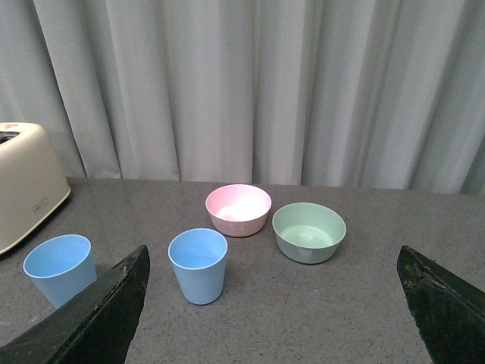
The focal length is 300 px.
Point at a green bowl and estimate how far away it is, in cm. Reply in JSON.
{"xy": [311, 230], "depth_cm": 54.6}
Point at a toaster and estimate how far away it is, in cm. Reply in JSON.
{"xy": [34, 186], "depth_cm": 54.3}
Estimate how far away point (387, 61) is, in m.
0.600
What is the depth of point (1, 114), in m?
0.650
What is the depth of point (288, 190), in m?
0.683
